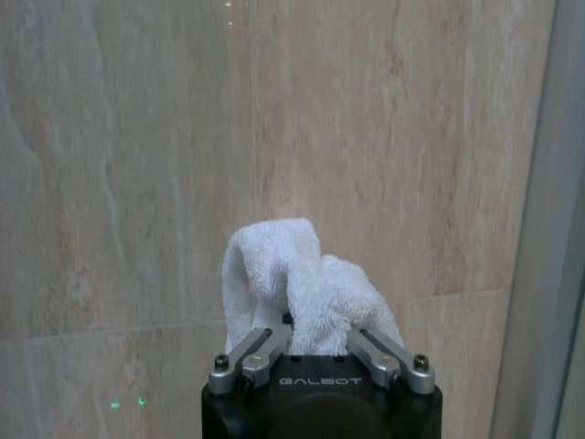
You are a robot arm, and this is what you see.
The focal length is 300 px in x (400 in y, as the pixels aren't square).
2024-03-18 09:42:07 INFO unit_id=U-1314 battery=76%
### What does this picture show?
A black and silver robotic gripper holds a white cloth in front of a beige, stone-patterned tiled wall.

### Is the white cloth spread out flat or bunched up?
Bunched up

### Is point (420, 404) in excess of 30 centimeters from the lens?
No

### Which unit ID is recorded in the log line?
U-1314

